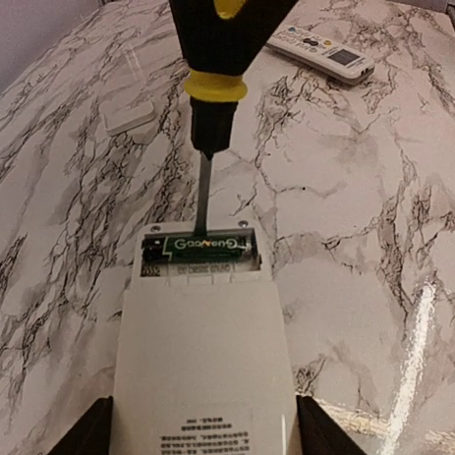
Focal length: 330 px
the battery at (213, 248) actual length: 44 mm.
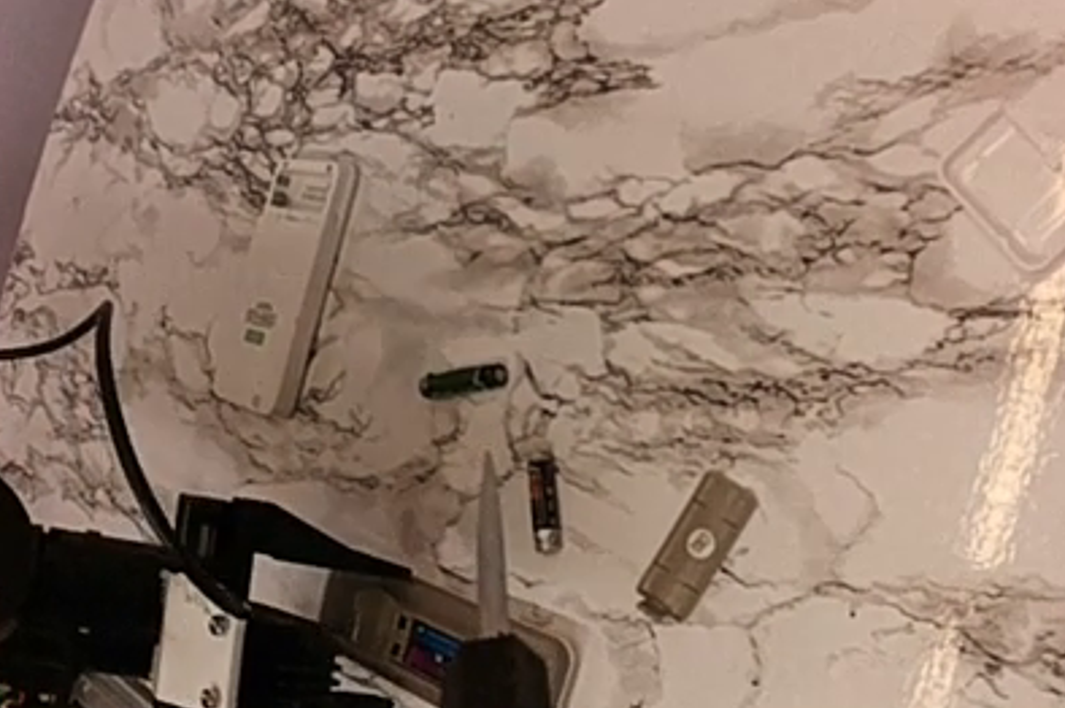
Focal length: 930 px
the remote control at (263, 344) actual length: 136 mm.
